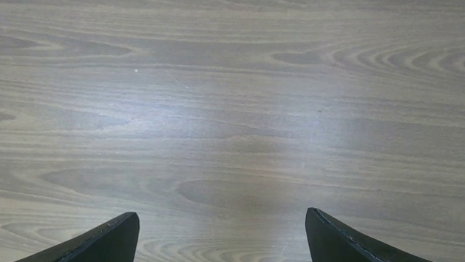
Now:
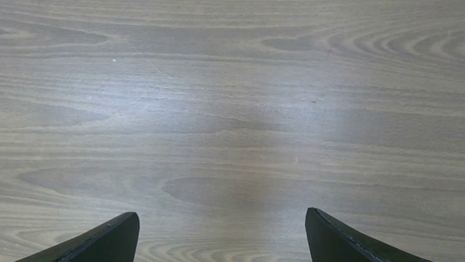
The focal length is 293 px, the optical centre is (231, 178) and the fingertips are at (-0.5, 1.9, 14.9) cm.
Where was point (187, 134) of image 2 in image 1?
[200, 139]
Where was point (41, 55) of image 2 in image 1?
[69, 65]
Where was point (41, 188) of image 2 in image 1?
[62, 187]
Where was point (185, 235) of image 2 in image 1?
[195, 235]
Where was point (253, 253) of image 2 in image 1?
[261, 254]
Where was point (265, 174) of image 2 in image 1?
[273, 178]
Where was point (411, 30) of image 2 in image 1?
[410, 47]
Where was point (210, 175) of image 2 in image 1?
[221, 177]
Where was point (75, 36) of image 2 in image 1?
[102, 49]
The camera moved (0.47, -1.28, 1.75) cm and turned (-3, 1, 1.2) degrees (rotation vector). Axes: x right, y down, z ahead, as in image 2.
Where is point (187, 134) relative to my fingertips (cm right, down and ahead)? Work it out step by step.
Same point in image 1: (200, 139)
Lens distortion: small
Corrected for the turn = (200, 139) rotated by (3, -1, -1.2) degrees = (194, 124)
Shift in y = 124 - 134 = -10 px
Pixels from centre = 124 - 178 = -54 px
Depth = (focal length · move down - pixels from centre · move ahead) / shift = (293 · (-1.28) - (-54) · 1.75) / (-10) = (-375.04 - (-94.5)) / (-10) = -280.54 / (-10) = 28.1 cm
Right of the camera = (x - centre x) · depth / focal length = (187 - 231) · 28.1 / 293 = -4.2 cm
Down from the camera = (y - centre y) · depth / focal length = (134 - 178) · 28.1 / 293 = -4.2 cm
Offset = (right, down, depth) - fingertips = (-4.2, -4.2, 28.1) - (-0.5, 1.9, 14.9) = (-3.7, -6.1, 13.2) cm
Between the fingers? no
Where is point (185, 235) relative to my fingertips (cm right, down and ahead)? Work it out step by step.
Same point in image 1: (195, 235)
Lens distortion: small
Corrected for the turn = (195, 235) rotated by (3, -1, -1.2) degrees = (191, 220)
Shift in y = 220 - 235 = -15 px
Pixels from centre = 220 - 178 = 42 px
Depth = (focal length · move down - pixels from centre · move ahead) / shift = (293 · (-1.28) - 42 · 1.75) / (-15) = (-375.04 - 73.5) / (-15) = -448.54 / (-15) = 29.9 cm
Right of the camera = (x - centre x) · depth / focal length = (185 - 231) · 29.9 / 293 = -4.7 cm
Down from the camera = (y - centre y) · depth / focal length = (235 - 178) · 29.9 / 293 = 5.8 cm
Offset = (right, down, depth) - fingertips = (-4.7, 5.8, 29.9) - (-0.5, 1.9, 14.9) = (-4.2, 3.9, 15.0) cm
Between the fingers? no
